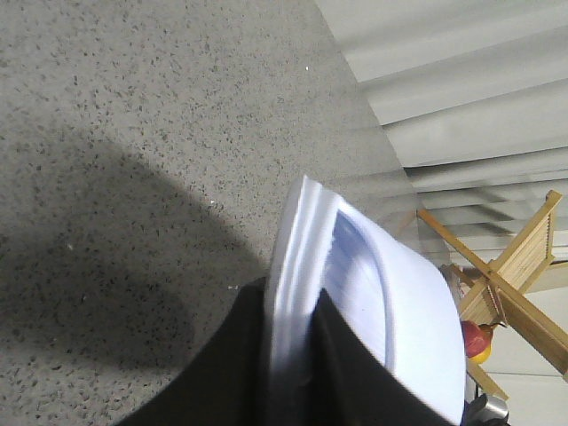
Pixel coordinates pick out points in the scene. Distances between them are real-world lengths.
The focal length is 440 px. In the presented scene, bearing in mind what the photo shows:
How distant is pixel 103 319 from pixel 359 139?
47.5 centimetres

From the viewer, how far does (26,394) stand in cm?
17.5

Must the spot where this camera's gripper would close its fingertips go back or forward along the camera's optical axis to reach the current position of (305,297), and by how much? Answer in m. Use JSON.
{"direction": "back", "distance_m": 0.021}

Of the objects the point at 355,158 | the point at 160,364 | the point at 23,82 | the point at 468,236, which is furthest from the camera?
the point at 468,236

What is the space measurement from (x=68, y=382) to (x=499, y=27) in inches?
22.71

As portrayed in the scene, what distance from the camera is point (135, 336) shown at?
0.742ft

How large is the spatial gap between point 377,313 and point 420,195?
0.955 metres

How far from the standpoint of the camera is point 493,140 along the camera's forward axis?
2.539ft

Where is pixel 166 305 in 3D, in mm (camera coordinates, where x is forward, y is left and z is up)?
(248, 67, -62)

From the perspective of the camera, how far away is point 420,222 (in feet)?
3.139

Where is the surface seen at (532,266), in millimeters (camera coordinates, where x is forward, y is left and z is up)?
(1114, -626, -180)

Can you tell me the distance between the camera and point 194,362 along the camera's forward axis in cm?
7.7

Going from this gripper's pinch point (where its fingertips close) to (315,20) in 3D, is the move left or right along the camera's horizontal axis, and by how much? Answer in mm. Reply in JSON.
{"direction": "right", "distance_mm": 36}

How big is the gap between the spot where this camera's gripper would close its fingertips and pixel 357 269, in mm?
42

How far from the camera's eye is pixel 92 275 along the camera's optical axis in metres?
0.208

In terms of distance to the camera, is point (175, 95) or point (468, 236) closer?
point (175, 95)

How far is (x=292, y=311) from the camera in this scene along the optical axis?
94 millimetres

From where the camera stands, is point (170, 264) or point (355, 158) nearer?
point (170, 264)

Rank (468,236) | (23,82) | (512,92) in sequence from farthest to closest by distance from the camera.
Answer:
(468,236) > (512,92) > (23,82)

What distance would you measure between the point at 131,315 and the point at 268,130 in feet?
0.669

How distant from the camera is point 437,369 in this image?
0.126 m

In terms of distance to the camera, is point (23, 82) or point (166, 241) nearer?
point (23, 82)

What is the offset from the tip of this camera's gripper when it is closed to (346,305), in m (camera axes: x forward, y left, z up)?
(0.032, -0.021, -0.004)

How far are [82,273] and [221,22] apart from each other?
0.216 meters

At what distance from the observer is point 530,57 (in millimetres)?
612

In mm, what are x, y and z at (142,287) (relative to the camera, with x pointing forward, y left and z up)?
(234, 76, -49)

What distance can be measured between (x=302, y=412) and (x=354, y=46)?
580 millimetres
